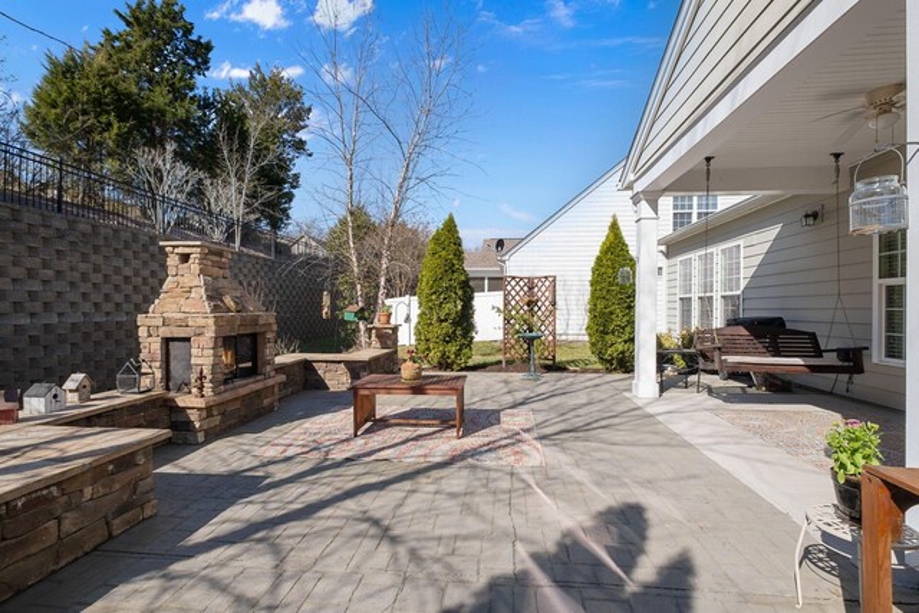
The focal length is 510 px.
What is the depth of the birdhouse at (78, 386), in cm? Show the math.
Edge pixels: (76, 372), (76, 404)
Actual span ≈ 26.6 cm
Apparent span = 404 - 372 = 32 px
Distance from the camera = focal length · actual span / apparent span = 510 · 26.6 / 32 = 423.9 cm
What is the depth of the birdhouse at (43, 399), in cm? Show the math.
Edge pixels: (22, 399), (65, 399)
Actual span ≈ 32.4 cm
Apparent span = 65 - 22 = 43 px
Distance from the camera = focal length · actual span / apparent span = 510 · 32.4 / 43 = 384.3 cm
